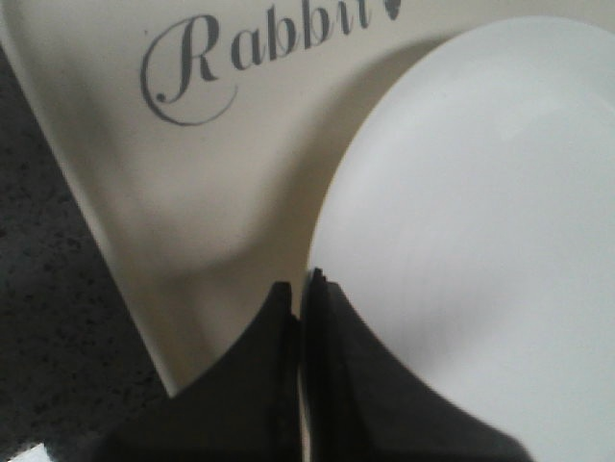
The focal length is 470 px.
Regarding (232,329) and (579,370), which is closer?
(232,329)

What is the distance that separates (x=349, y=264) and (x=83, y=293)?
0.268 feet

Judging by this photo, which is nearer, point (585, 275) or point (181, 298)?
point (181, 298)

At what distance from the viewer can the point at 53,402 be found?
0.422 feet

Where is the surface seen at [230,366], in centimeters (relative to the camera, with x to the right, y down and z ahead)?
(-1.3, 2.6, 8.0)

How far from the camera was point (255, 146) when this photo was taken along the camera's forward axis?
5.94 inches

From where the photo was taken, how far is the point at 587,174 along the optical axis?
0.197m

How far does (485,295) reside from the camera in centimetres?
17.9

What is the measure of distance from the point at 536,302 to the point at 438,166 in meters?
0.067

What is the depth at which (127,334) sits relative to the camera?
13.6 centimetres

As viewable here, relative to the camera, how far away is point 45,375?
0.423 ft

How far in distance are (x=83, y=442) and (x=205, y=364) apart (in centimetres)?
3.7

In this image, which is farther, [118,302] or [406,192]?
[406,192]

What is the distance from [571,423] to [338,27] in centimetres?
17.4

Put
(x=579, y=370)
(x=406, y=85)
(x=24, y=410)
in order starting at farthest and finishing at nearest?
(x=579, y=370), (x=406, y=85), (x=24, y=410)

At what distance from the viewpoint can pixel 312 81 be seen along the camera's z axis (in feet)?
0.522

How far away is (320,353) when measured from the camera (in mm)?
105

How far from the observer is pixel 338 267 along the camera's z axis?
0.519 ft

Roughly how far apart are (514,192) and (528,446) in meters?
0.096

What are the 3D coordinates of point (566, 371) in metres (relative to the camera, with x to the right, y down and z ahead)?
(0.102, 0.063, 0.187)

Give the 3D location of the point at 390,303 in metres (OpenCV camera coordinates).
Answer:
(0.029, 0.033, 0.165)

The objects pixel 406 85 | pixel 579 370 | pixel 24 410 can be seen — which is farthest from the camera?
pixel 579 370

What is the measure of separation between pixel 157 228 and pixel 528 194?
141mm
